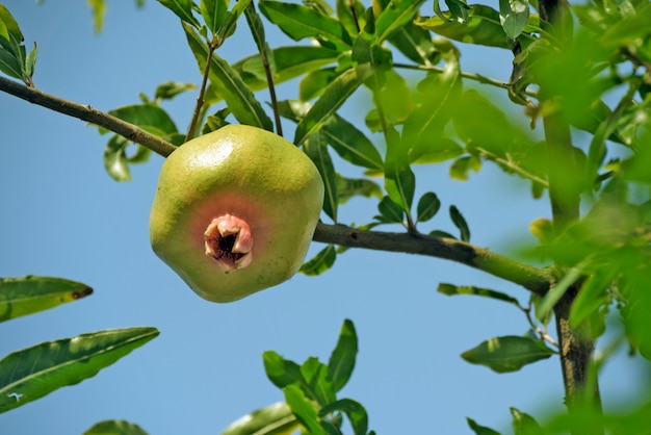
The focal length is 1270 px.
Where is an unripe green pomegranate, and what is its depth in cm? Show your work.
Location: (235, 212)
Opposite edges: (179, 275), (293, 146)
Apparent span = √((293 − 179)² + (275 − 146)²) = 172 px
Real span ≈ 7.3 cm
Depth = focal length × real span ÷ apparent span = 1270 × 7.3 ÷ 172 = 53.9 cm
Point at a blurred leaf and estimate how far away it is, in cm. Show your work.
Location: (229, 85)
Opposite edges: (183, 25), (269, 130)
Apparent span = √((269 − 183)² + (130 − 25)²) = 136 px
Real span ≈ 6.4 cm
Depth = focal length × real span ÷ apparent span = 1270 × 6.4 ÷ 136 = 59.8 cm
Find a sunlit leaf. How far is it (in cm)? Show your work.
Location: (508, 353)
Opposite edges: (462, 356), (552, 351)
Apparent span = √((552 − 462)² + (356 − 351)²) = 90 px
Real span ≈ 4.8 cm
Depth = focal length × real span ÷ apparent span = 1270 × 4.8 ÷ 90 = 67.7 cm
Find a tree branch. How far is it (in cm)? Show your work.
Location: (439, 251)
Opposite edges: (316, 228), (551, 278)
Apparent span = √((551 − 316)² + (278 − 228)²) = 240 px
Real span ≈ 11.7 cm
Depth = focal length × real span ÷ apparent span = 1270 × 11.7 ÷ 240 = 61.9 cm
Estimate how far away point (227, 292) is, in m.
0.56
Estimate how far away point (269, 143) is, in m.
0.55
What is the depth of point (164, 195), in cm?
53.9
